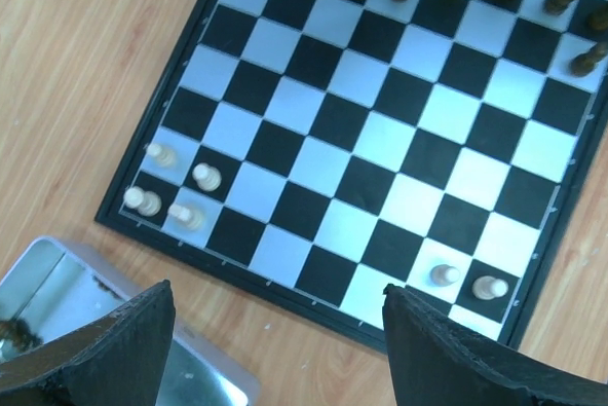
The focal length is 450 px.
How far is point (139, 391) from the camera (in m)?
0.112
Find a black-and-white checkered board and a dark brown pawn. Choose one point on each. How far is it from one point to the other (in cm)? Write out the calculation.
Black-and-white checkered board: pixel (384, 116), depth ≈ 32.4 cm
Dark brown pawn: pixel (583, 63), depth ≈ 30.7 cm
Difference across the image ≈ 14.0 cm
Depth difference = 32.4 − 30.7 = 1.7 cm
Straight-line distance = √(difference across the image² + depth difference²) = √(14.0² + 1.7²) = 14.1 cm
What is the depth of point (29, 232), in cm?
35.9
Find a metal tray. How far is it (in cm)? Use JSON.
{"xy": [61, 288], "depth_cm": 35.0}
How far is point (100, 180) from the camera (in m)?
0.359
